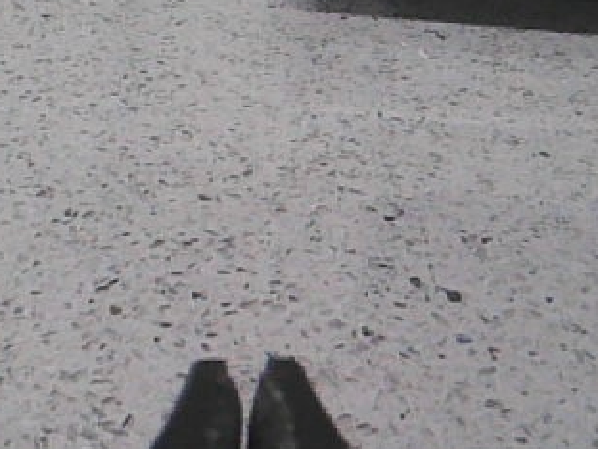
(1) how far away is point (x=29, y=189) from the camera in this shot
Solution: 21.2cm
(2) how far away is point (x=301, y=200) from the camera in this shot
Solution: 21.8cm
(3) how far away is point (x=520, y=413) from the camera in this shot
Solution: 17.6cm
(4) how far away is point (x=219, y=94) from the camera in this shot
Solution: 25.0cm
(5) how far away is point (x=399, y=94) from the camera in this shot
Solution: 25.8cm
